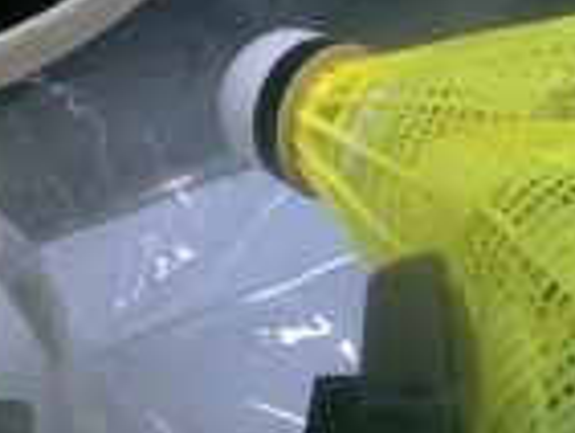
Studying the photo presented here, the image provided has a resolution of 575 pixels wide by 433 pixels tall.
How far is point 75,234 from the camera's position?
0.41 meters

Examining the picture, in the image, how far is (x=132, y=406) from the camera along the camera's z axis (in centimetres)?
34.1

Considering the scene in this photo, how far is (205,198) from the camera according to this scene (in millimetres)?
412

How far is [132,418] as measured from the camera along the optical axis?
0.34 meters

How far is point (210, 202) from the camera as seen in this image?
410 millimetres

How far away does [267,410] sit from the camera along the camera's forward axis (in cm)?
33.3

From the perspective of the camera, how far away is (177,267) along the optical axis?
38.7 centimetres
